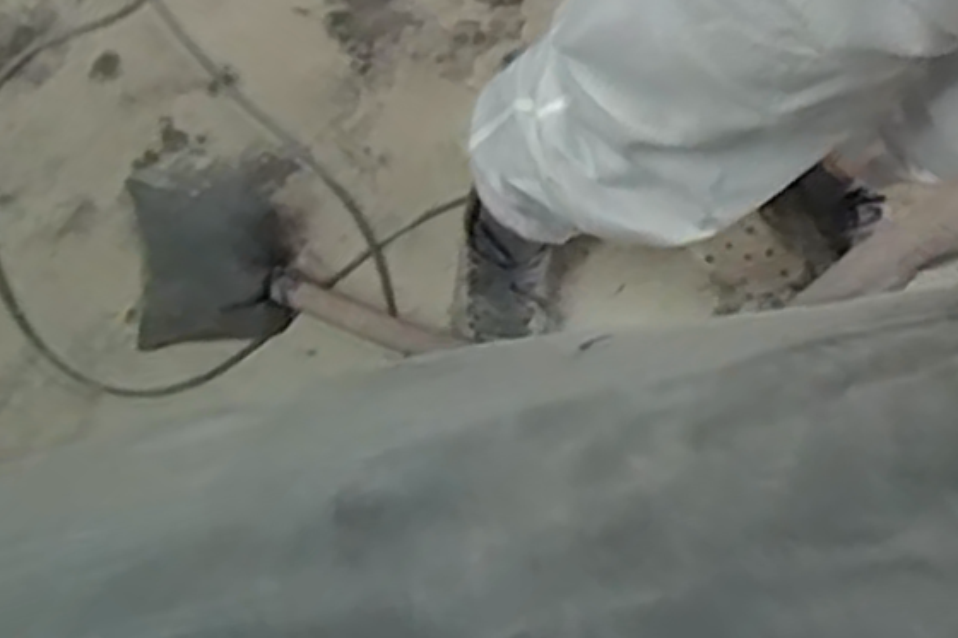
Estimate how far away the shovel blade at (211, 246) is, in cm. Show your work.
Opposite edges: (210, 165), (210, 342)
True size ≈ 18.7 cm
Apparent size = 342 - 165 = 177 px
Focal length ≈ 1220 px
Depth = focal length * true size / apparent size = 1220 * 18.7 / 177 = 128.9 cm
